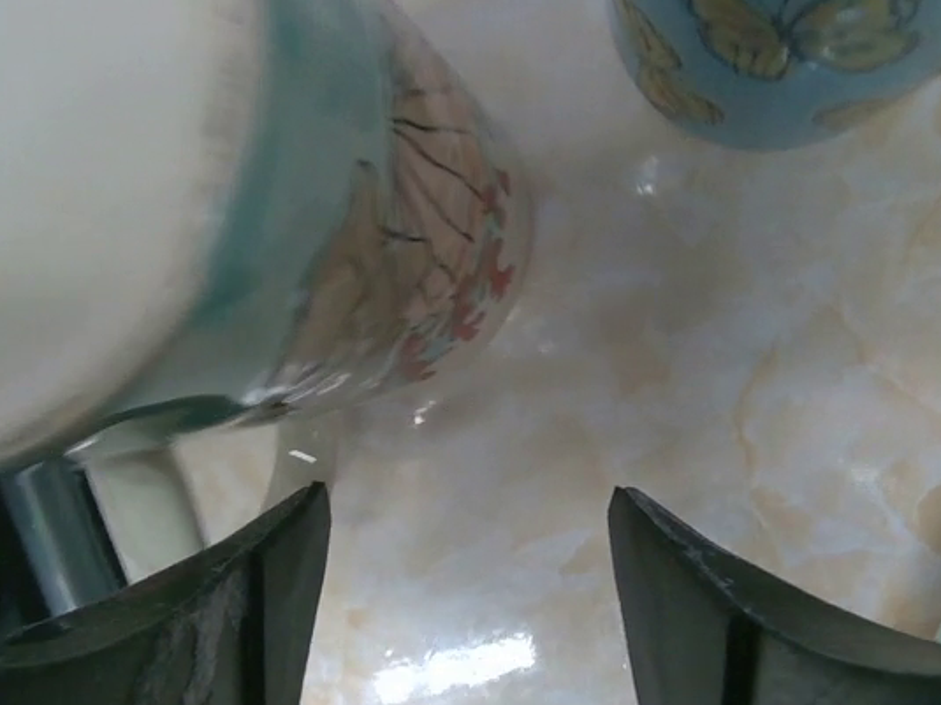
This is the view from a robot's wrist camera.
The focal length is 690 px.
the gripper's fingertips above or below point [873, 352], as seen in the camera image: below
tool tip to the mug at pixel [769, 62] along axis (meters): 0.04
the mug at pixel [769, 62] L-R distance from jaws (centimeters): 5 to the right
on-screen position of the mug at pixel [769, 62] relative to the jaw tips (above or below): above
